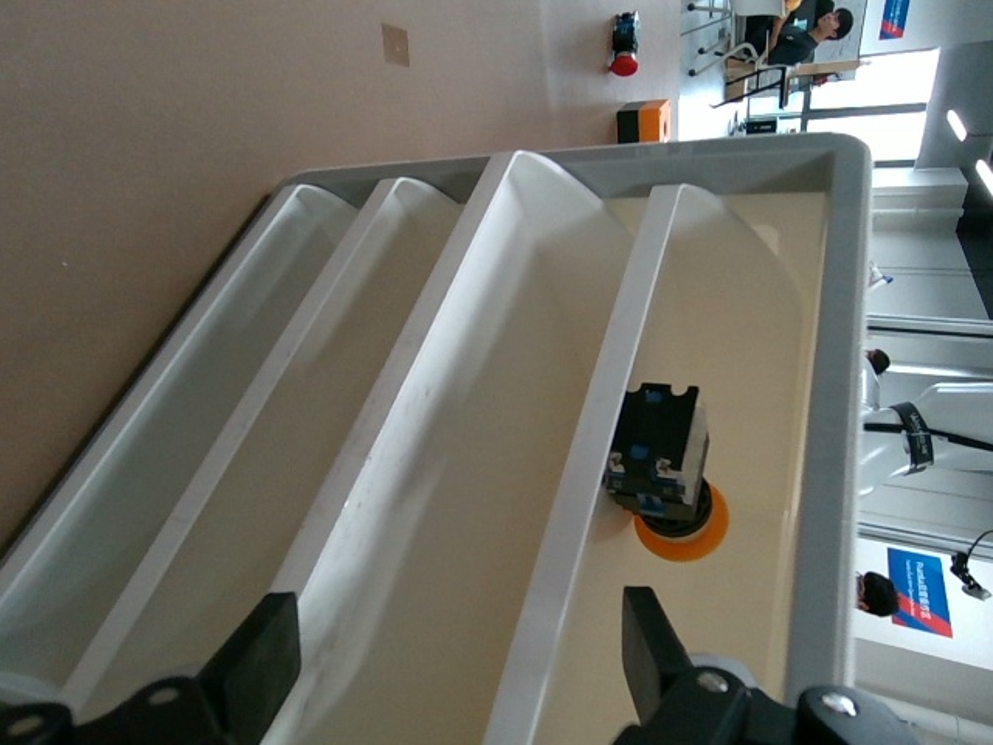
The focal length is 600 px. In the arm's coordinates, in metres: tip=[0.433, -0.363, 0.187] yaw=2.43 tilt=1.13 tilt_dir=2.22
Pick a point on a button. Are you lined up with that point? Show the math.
Button: pixel (669, 474)
Spot straight below the gripper: (463, 606)
Offset right in the image ≈ 0.058 m
Offset up in the image ≈ 0.023 m
Image right, in the arm's axes = (cos(yaw), sin(yaw)) = (cos(2.43), sin(2.43)) = (-0.757, 0.653)
Image up, in the arm's axes = (-sin(yaw), cos(yaw)) = (-0.653, -0.757)
Move = offset right × image right + offset up × image up = 0.058 × (-0.757, 0.653) + 0.023 × (-0.653, -0.757) = (-0.059, 0.020) m
Goal = tip + move = (0.433, -0.363) + (-0.059, 0.020) = (0.374, -0.343) m
Length of the move = √((-0.059)² + 0.020²) = 0.062 m
Lined up (within 0.02 m)? 0.062 ≥ 0.02, so no
